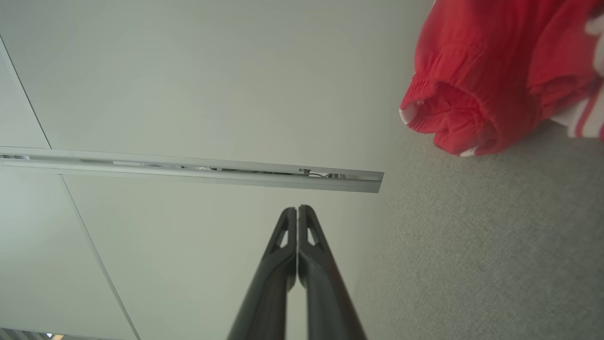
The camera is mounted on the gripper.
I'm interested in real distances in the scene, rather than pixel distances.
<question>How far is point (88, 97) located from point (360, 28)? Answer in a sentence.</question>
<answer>The segment joining point (88, 97) and point (360, 28) has a length of 28.4 inches.</answer>
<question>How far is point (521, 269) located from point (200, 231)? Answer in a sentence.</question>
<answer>The segment joining point (521, 269) and point (200, 231) has a length of 34.2 inches.</answer>
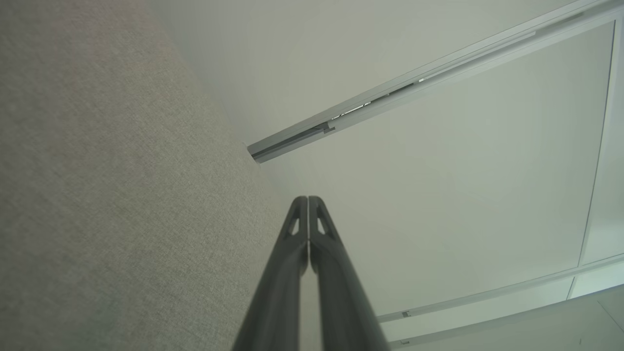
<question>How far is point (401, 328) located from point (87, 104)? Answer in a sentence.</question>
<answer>The segment joining point (401, 328) and point (87, 104) has a length of 59.2 inches.</answer>
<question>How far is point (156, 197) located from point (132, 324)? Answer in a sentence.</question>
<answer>The segment joining point (156, 197) and point (132, 324) has a length of 3.8 inches.</answer>
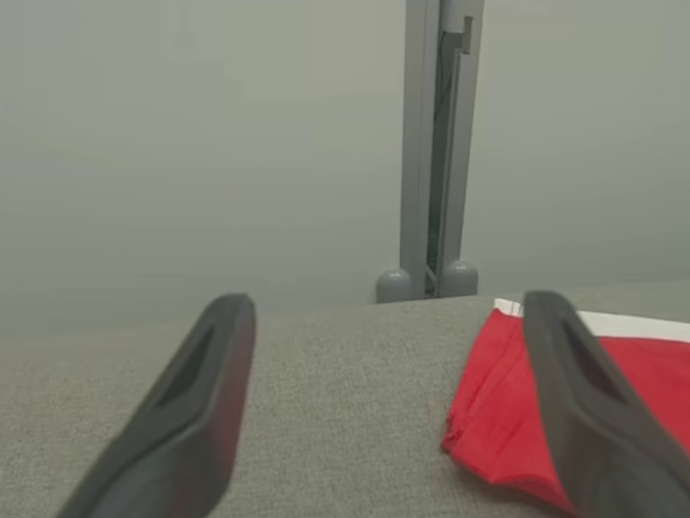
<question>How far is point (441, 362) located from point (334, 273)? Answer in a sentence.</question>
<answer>The segment joining point (441, 362) and point (334, 273) has a length of 14.9 inches.</answer>
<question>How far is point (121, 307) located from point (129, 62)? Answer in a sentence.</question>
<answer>The segment joining point (121, 307) and point (129, 62) has a length of 10.4 inches.</answer>
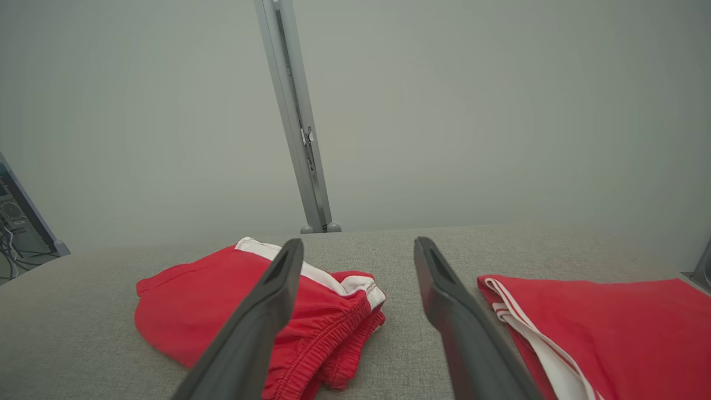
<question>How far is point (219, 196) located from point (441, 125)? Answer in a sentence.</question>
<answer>The segment joining point (219, 196) and point (441, 125) has a length of 24.9 inches.</answer>
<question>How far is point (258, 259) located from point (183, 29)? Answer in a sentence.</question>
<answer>The segment joining point (258, 259) and point (183, 29) has a length of 23.9 inches.</answer>
